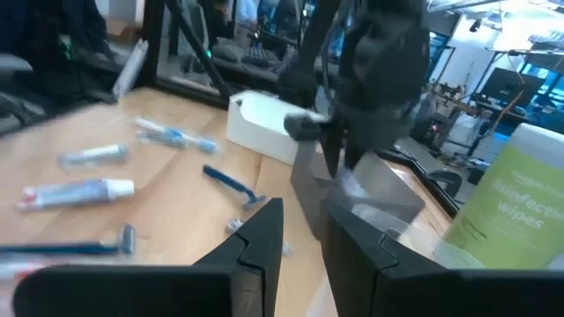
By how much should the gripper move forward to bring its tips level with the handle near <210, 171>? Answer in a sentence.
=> Along the tool axis, the handle near <210, 171> sits beyond the tool tip by 30.2 centimeters.
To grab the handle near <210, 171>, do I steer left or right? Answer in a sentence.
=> The lateral correction needed for the handle near <210, 171> is to the left.
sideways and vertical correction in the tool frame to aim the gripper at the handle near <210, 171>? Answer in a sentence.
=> Move the gripper 11.6 centimeters to the left and 11.2 centimeters down.
